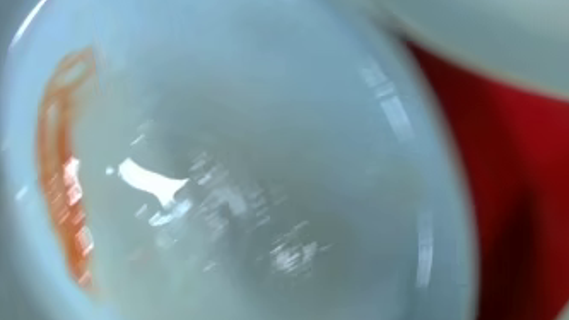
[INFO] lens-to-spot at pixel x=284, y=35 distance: 144 mm
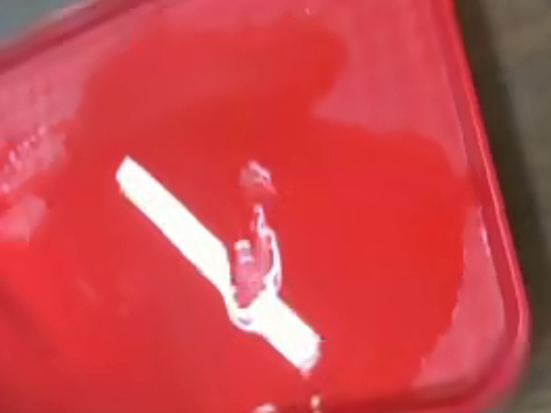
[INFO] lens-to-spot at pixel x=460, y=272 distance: 332 mm
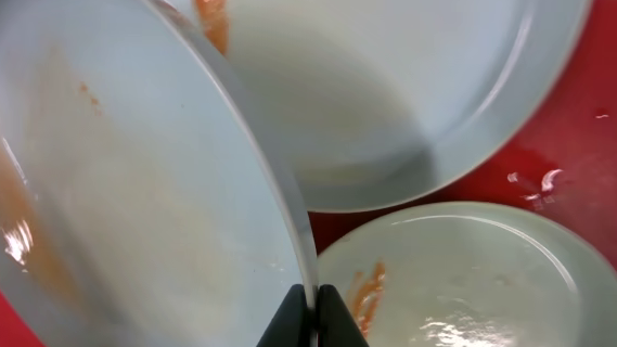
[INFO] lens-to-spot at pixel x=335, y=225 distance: 187 mm
